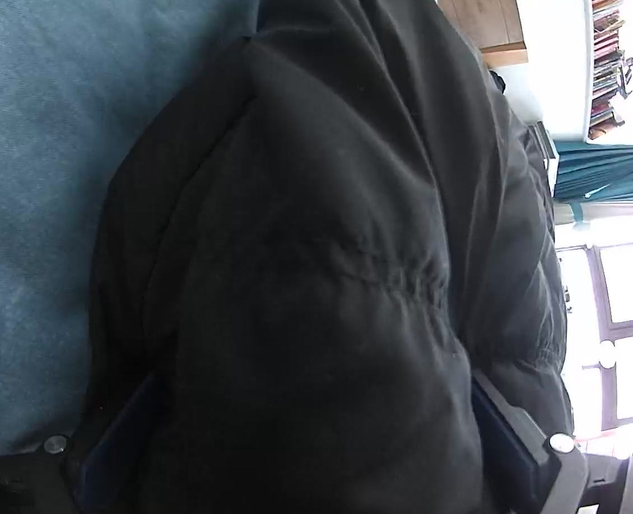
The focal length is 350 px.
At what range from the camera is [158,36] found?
8.3 cm

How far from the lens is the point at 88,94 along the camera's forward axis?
0.214ft

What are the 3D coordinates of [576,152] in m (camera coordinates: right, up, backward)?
(1.682, 0.694, -1.691)

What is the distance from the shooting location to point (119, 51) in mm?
71

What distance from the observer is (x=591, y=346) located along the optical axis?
5.780 ft

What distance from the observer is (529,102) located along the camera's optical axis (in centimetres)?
151.3

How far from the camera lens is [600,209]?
68.72 inches

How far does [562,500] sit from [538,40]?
1.857 metres

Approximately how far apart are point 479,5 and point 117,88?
1610 mm

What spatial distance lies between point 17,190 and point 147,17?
0.066 metres

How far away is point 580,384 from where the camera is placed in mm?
1722

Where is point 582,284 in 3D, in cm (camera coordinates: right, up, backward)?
(192.1, -17.7, -193.9)

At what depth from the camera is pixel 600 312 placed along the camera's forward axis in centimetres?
178.4

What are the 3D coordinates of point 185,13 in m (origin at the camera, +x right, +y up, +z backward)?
(-0.044, 0.085, -0.091)

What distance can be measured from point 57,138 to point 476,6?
162.9 centimetres

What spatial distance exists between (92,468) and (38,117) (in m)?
0.078

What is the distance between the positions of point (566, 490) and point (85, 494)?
0.331ft

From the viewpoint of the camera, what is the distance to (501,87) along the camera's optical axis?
1376 mm
